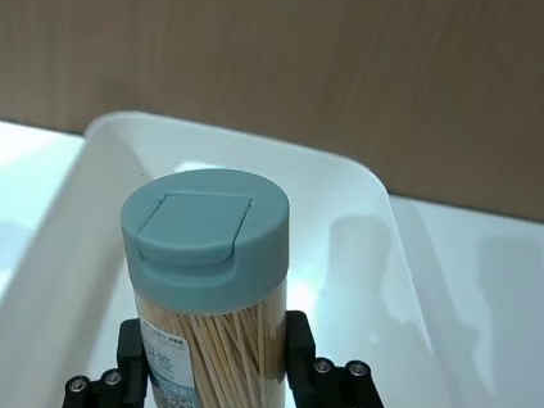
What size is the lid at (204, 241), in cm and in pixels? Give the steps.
Actual size ≈ 4.1 cm
Edges: (125, 241), (288, 241)
Apparent size = 288 - 125 = 163 px
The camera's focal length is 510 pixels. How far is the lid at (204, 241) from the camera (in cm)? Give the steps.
Distance from the camera = focal length * actual size / apparent size = 510 * 4.1 / 163 = 12.8 cm
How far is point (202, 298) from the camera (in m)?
0.121
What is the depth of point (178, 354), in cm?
13.3
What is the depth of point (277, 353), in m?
0.142
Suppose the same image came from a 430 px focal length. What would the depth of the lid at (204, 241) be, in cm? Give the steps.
Distance from the camera = focal length * actual size / apparent size = 430 * 4.1 / 163 = 10.8 cm
